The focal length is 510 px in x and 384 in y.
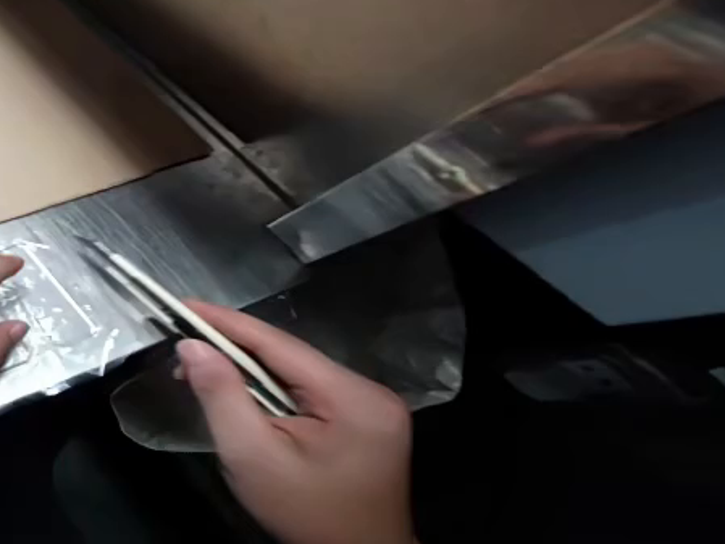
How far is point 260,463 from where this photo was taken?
235mm

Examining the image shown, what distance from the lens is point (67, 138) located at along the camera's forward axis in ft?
1.001

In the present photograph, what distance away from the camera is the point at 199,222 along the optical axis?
0.336m

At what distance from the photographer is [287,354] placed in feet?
0.839

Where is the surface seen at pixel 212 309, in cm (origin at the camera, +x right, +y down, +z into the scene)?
(-5.6, 2.6, 26.3)

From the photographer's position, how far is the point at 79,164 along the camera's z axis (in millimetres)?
302

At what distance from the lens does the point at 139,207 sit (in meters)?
0.317

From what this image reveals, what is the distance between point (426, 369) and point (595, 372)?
14.1 centimetres

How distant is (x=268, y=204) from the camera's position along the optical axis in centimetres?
36.6

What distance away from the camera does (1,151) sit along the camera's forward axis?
0.902 ft

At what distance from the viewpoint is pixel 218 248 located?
13.18 inches

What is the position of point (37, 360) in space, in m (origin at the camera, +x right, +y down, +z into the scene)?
(-0.139, 0.067, 0.242)

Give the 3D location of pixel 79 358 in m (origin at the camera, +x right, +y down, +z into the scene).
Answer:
(-0.121, 0.065, 0.255)
